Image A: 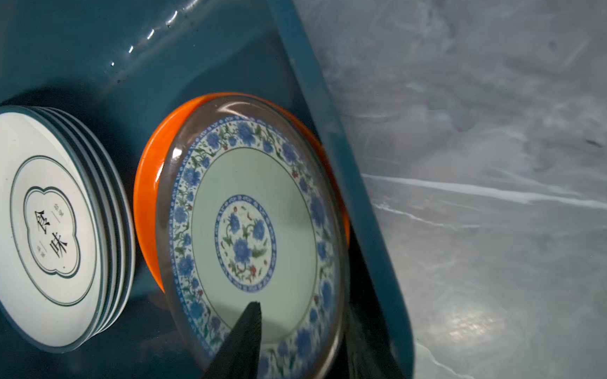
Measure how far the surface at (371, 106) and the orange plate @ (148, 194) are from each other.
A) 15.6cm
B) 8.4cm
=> A
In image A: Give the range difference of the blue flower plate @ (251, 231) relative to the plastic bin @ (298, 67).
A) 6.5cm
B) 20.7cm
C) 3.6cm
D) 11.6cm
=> A
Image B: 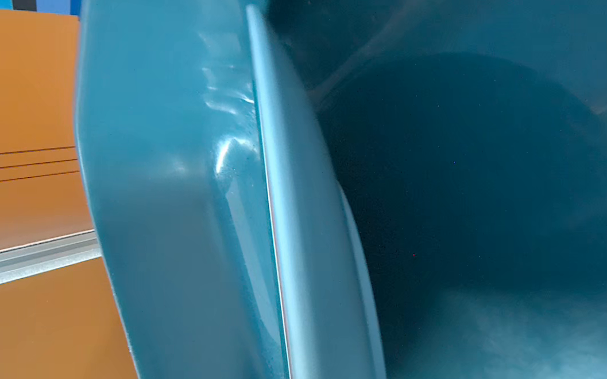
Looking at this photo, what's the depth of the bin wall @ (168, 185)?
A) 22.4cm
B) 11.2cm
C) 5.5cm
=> A
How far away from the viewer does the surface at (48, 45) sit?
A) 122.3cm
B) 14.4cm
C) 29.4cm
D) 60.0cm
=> C
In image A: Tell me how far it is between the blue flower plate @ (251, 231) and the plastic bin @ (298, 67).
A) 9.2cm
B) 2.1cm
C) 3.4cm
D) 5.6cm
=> A
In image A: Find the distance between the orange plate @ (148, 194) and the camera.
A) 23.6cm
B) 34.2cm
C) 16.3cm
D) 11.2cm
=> C
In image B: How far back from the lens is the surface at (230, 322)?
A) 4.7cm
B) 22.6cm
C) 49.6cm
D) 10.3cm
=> B
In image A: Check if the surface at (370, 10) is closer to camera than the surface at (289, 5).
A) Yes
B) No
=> B
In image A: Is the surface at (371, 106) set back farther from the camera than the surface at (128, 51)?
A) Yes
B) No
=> B
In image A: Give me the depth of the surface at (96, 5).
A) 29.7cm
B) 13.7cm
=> B
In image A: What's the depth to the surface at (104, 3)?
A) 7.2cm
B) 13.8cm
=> B
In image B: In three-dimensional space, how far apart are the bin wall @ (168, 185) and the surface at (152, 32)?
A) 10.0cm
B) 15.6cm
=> A
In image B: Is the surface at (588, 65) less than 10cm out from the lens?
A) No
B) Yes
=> B
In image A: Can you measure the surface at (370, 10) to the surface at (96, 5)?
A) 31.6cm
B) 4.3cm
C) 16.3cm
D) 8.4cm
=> C
